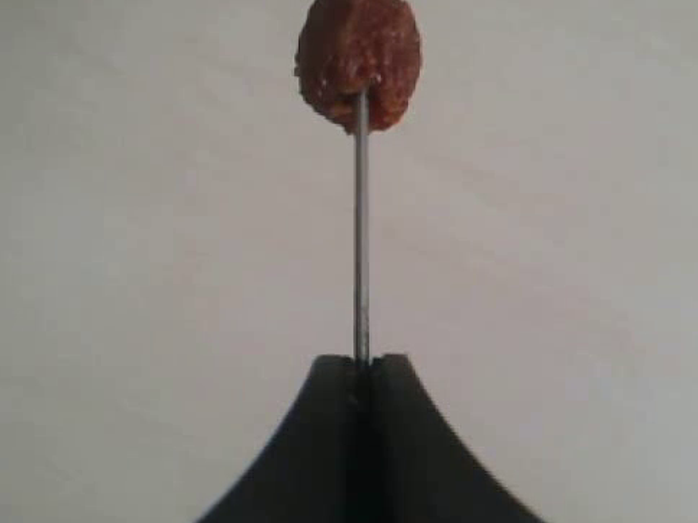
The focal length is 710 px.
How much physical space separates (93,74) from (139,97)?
1.7cm

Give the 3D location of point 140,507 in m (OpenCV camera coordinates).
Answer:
(-0.073, 0.086, 0.258)

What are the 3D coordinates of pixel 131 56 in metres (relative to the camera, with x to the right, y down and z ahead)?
(-0.072, -0.068, 0.233)

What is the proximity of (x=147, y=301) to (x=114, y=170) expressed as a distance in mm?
46

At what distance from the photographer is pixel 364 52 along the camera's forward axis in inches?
4.30

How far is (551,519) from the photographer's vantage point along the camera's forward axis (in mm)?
262

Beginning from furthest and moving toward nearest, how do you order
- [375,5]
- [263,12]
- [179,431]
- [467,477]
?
[179,431]
[263,12]
[375,5]
[467,477]

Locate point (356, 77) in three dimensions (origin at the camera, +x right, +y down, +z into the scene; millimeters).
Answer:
(1, -29, 109)

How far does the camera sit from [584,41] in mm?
235

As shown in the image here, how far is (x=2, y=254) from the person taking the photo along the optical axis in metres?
0.24

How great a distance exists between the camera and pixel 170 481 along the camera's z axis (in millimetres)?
257

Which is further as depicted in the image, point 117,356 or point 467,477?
point 117,356

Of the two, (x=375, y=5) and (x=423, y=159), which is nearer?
(x=375, y=5)

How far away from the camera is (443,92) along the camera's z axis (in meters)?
0.24

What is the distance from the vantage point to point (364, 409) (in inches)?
4.17

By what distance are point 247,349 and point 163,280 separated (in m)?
0.04

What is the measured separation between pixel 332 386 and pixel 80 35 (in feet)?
0.59

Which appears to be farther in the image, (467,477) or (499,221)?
(499,221)

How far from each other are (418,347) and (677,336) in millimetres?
91

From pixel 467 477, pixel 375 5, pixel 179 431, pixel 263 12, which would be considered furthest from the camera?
pixel 179 431

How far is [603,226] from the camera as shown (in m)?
0.24

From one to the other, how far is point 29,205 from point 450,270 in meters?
0.14

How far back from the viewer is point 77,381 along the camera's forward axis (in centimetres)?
25.1
